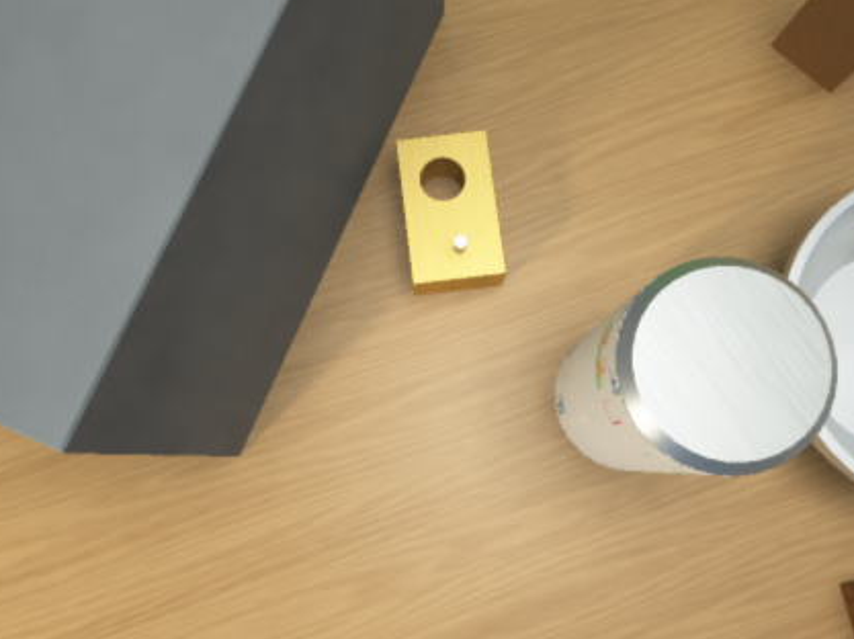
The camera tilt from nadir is 11°.
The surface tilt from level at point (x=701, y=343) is 0°.
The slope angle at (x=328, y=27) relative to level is 90°.
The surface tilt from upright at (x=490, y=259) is 90°.
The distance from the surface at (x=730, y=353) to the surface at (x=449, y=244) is 6 inches.
